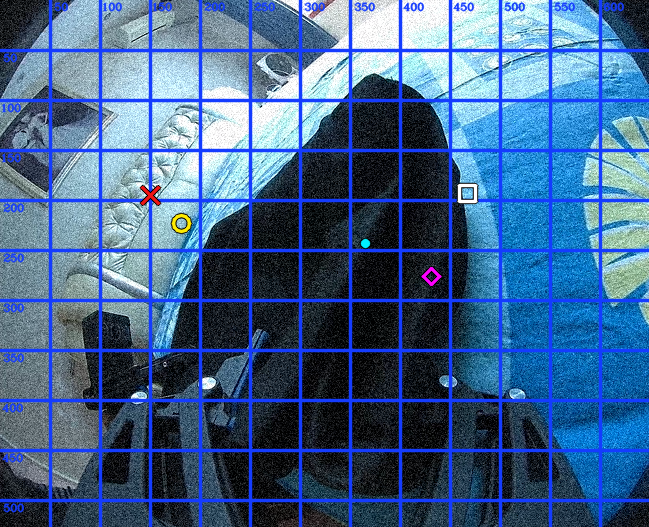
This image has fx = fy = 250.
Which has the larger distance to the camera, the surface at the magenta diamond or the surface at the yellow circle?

the surface at the yellow circle

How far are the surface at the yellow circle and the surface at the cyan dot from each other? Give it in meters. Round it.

about 1.23 meters

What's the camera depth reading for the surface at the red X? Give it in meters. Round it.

about 1.00 meters

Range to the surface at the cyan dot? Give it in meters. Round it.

about 0.08 meters

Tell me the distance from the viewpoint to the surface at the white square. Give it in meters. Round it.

about 0.11 meters

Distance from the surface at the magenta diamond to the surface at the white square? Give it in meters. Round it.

about 0.07 meters

